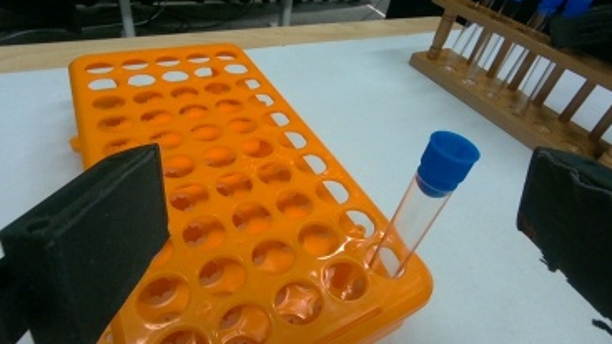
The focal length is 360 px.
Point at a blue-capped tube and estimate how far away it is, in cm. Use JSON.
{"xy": [451, 155], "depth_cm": 11.6}
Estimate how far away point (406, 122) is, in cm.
34.2
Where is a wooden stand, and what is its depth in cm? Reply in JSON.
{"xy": [541, 127], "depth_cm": 34.8}
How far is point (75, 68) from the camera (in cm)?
23.8
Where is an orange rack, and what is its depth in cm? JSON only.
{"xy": [260, 276], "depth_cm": 14.5}
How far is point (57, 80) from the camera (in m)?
0.306
